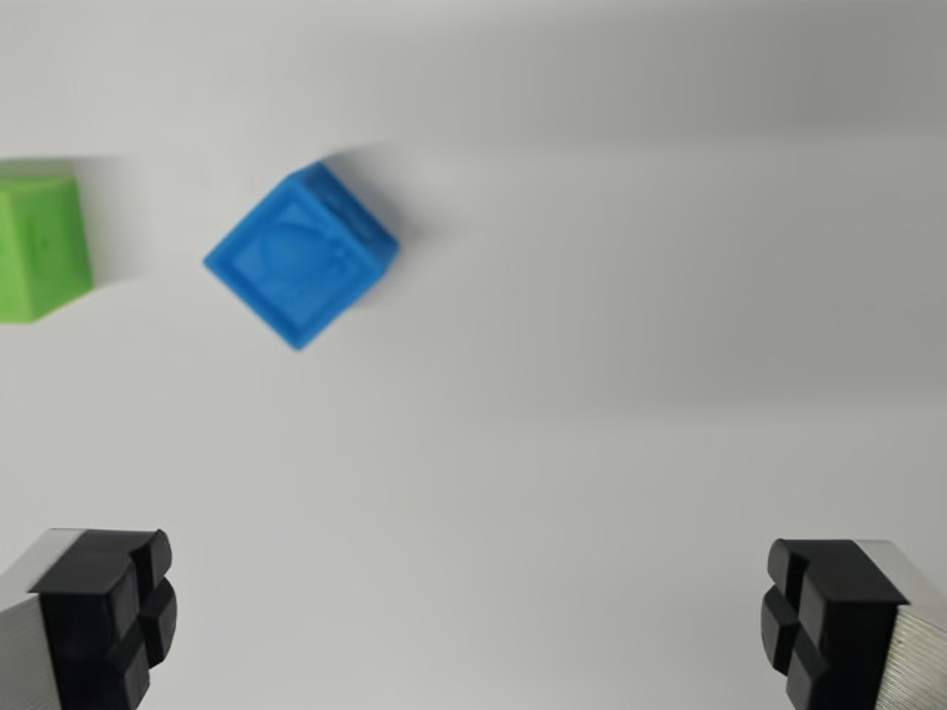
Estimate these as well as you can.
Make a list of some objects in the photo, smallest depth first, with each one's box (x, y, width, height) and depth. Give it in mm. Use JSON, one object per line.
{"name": "blue cube", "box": [204, 163, 194, 186], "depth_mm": 307}
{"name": "green block", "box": [0, 176, 93, 146], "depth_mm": 326}

